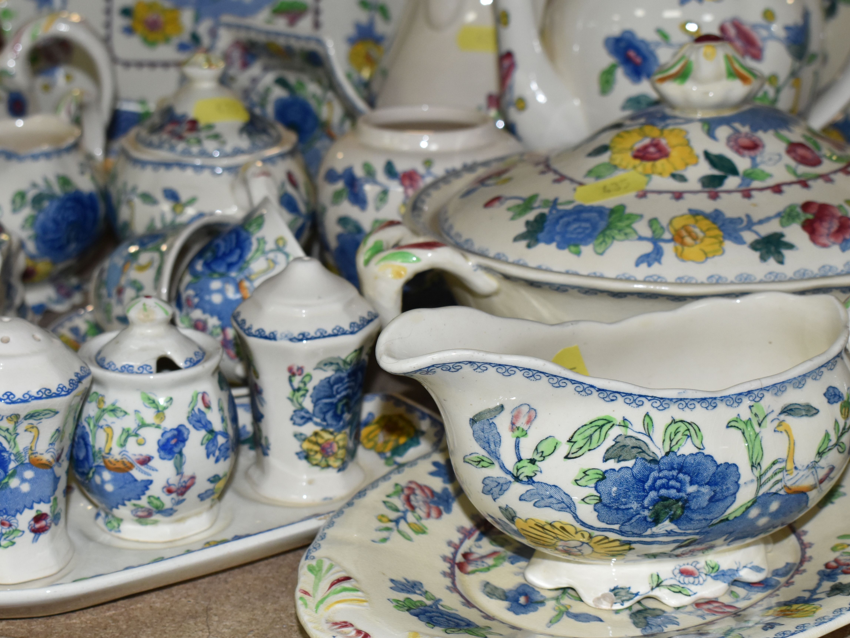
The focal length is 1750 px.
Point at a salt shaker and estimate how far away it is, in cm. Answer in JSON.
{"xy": [7, 446], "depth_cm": 55.3}
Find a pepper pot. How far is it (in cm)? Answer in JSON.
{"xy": [306, 382], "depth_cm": 60.6}
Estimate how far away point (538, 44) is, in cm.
69.0
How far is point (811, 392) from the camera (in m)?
0.523
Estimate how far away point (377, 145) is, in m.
0.696
